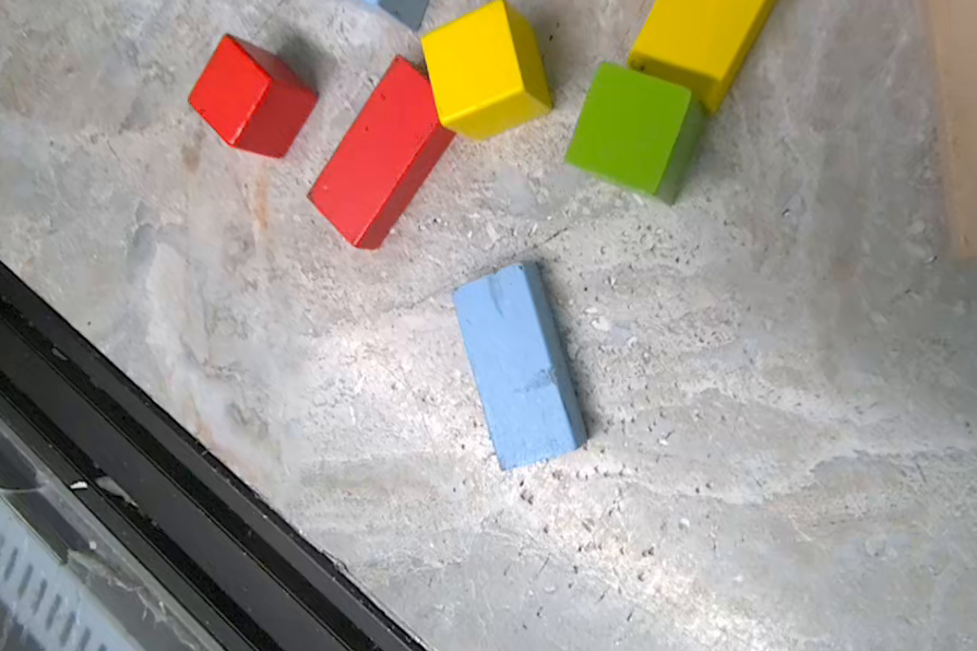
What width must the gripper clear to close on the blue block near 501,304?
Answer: 3.1 cm.
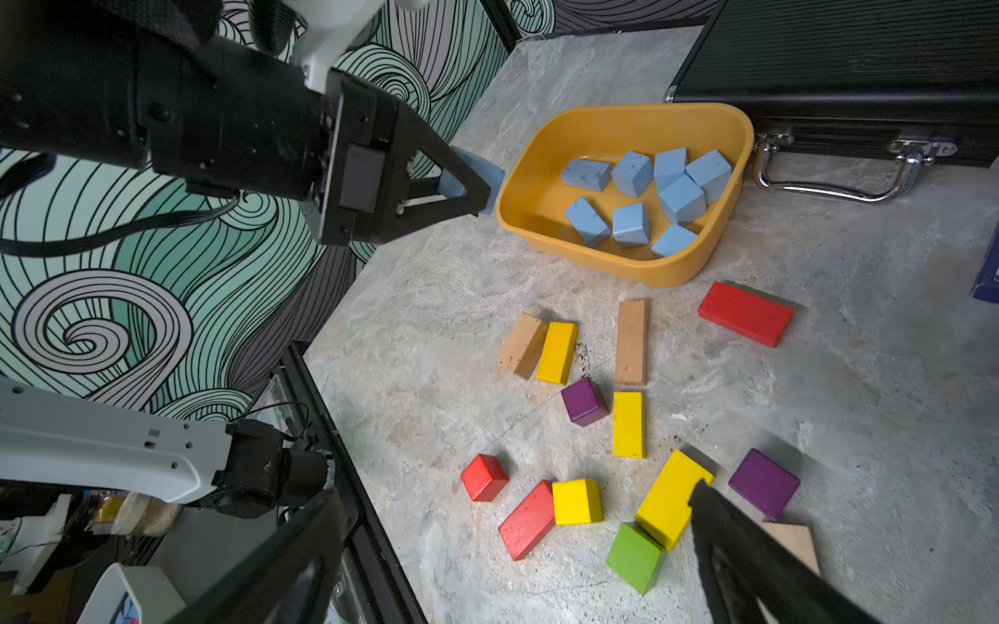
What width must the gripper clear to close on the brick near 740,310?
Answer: 3.3 cm.
